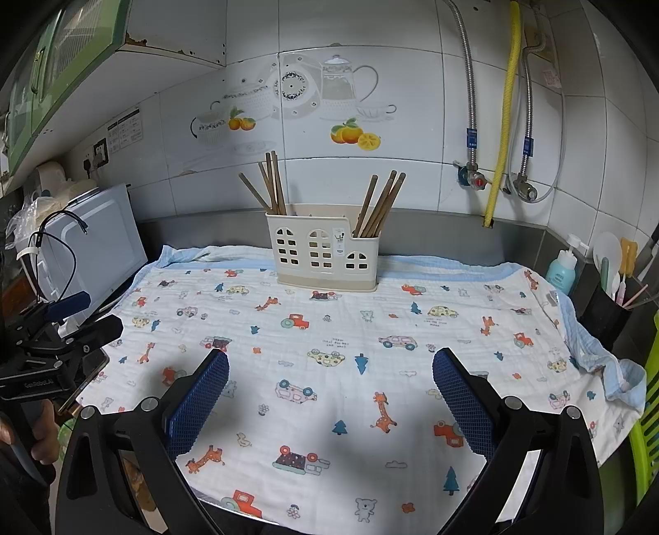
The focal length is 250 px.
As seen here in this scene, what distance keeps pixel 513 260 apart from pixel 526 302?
0.525ft

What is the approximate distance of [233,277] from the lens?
0.519m

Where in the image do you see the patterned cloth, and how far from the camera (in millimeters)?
[350,329], 380 millimeters

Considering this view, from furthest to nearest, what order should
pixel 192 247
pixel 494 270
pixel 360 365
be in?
1. pixel 192 247
2. pixel 494 270
3. pixel 360 365

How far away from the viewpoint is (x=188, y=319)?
40.7cm

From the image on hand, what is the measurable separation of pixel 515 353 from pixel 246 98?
69.4 centimetres

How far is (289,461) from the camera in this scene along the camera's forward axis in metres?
0.214

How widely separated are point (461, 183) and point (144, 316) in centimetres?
71.5

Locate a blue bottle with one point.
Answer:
[562,268]

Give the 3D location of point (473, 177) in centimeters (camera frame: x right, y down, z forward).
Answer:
(27.0, -19.2, 39.1)

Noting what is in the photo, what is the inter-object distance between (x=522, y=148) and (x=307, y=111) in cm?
46.6

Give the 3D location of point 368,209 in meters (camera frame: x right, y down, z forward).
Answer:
(0.070, -0.123, 0.428)

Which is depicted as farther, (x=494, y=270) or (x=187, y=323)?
(x=494, y=270)

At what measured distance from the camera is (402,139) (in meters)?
0.438

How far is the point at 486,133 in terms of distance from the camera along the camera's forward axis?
38.8 centimetres

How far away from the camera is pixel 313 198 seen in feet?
1.756

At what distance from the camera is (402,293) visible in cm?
45.1

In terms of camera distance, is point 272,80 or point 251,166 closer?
point 272,80

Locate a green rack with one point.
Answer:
[651, 412]

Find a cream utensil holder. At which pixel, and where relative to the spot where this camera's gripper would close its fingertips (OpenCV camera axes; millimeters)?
[325,255], offset (-6, -78, 303)

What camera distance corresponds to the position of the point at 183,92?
1.327 feet
